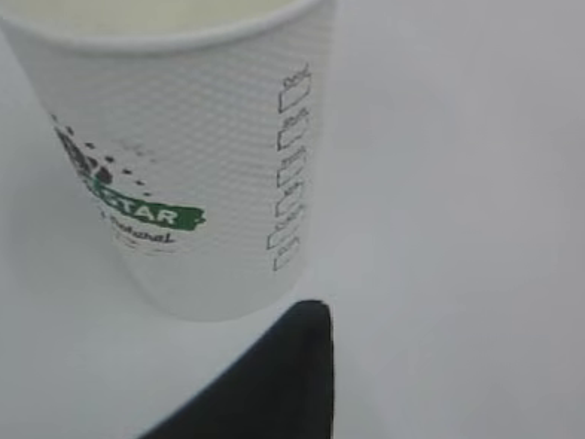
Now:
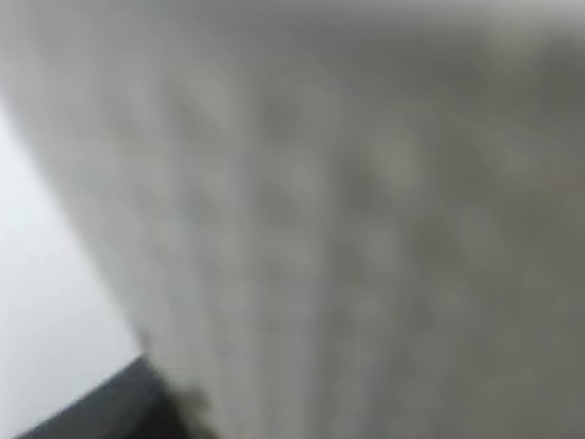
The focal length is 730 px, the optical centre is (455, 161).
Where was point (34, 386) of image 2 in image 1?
[22, 210]
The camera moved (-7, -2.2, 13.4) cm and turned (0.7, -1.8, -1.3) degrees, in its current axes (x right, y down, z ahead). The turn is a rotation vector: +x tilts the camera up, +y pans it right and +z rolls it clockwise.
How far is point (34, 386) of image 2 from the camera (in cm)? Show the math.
In image 1: (22, 210)
Lens distortion: small
Without the rotation = (22, 210) rotated by (-0.7, 1.8, 1.3) degrees = (51, 209)
Shift in y = 209 − 386 = -177 px
Pixels from centre = 209 − 161 = 48 px
Depth = (focal length × move down − pixels from centre × move ahead) / shift = (730 × (-2.2) − 48 × 13.4) / (-177) = (-1606 − 643.2) / (-177) = -2249.2 / (-177) = 12.7 cm
